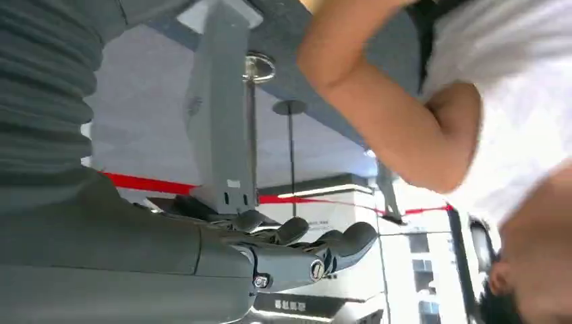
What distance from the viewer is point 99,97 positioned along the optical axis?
2.211 m

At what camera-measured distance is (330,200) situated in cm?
563.2

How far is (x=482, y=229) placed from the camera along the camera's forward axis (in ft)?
5.072

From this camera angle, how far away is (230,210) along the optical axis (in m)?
1.118

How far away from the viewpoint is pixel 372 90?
0.464 m
